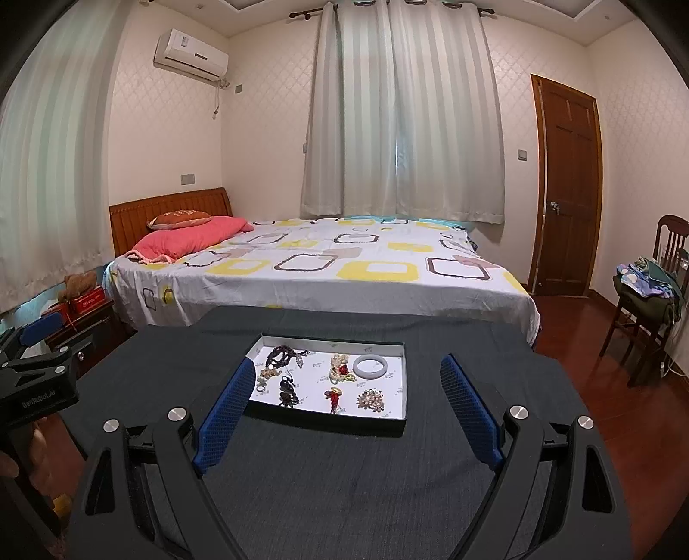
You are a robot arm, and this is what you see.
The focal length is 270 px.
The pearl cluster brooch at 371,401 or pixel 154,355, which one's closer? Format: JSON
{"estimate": "pearl cluster brooch at 371,401"}
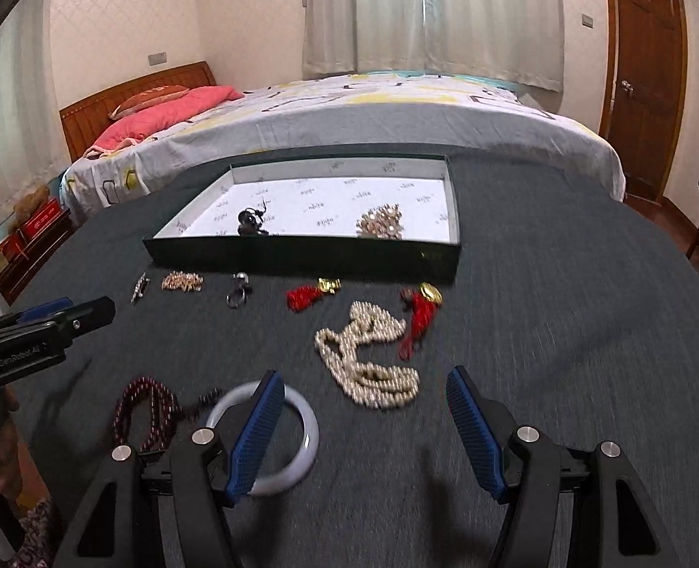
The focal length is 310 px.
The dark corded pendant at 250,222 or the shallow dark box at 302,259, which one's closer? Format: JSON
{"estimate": "shallow dark box"}
